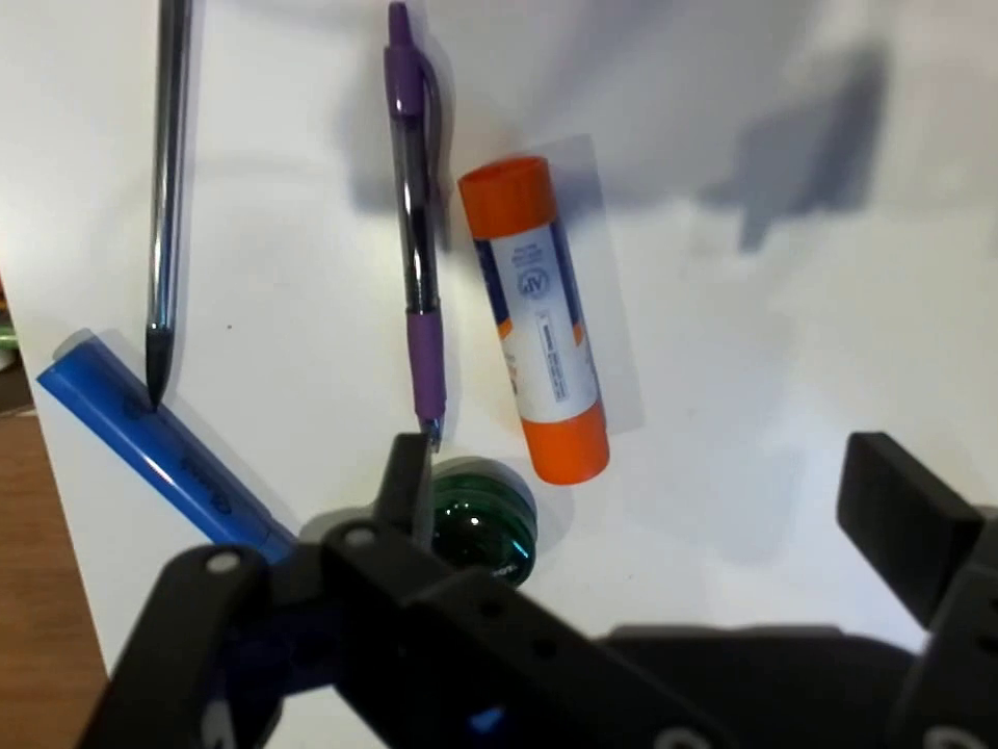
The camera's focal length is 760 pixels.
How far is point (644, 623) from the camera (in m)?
0.324
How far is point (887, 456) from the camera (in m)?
0.143
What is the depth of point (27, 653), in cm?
128.6
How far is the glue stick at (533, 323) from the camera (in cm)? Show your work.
Real size: about 2.7 cm
Edge pixels: (497, 332), (581, 312)
Apparent size = sqrt((581 - 497)^2 + (332 - 312)^2) = 86 px
Depth = focal length * real size / apparent size = 760 * 2.7 / 86 = 23.9 cm
